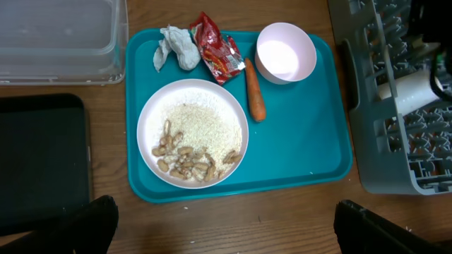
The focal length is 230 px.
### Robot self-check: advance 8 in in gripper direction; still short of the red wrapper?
Yes

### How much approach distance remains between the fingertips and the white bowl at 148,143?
Along the gripper's pointing direction, the white bowl at 148,143 lies ahead of the fingertips by 10.1 in.

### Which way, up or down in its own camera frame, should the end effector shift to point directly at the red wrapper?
To aim directly at the red wrapper, the end effector must shift, in its own camera frame, up.

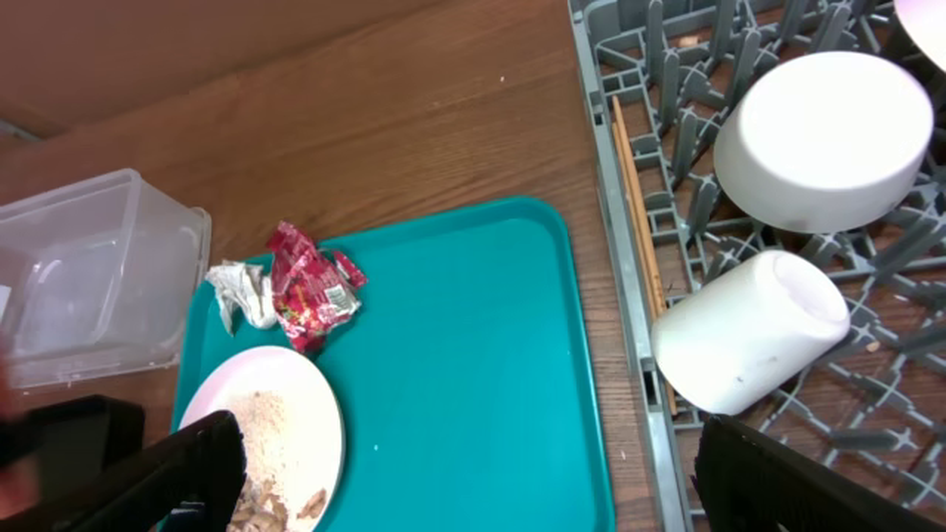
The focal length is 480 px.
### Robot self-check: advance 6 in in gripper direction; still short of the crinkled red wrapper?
Yes

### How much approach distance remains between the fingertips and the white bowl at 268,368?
Along the gripper's pointing direction, the white bowl at 268,368 lies ahead of the fingertips by 11.8 in.

